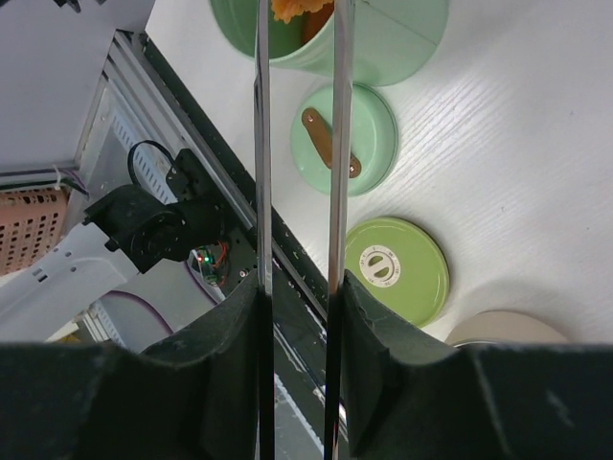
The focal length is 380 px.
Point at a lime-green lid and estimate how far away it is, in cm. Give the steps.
Position in the image: (397, 261)
Edges: (359, 224), (442, 307)
Span in the image = √((442 − 359)² + (307 − 224)²) = 117 px
Physical span ≈ 10.6 cm
Depth = focal length × physical span / span in the image = 380 × 10.6 / 117 = 34.4 cm
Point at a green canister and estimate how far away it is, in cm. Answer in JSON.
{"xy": [398, 33], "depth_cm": 23.4}
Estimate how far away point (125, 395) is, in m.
0.035
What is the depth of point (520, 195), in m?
0.290
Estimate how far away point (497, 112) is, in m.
0.286
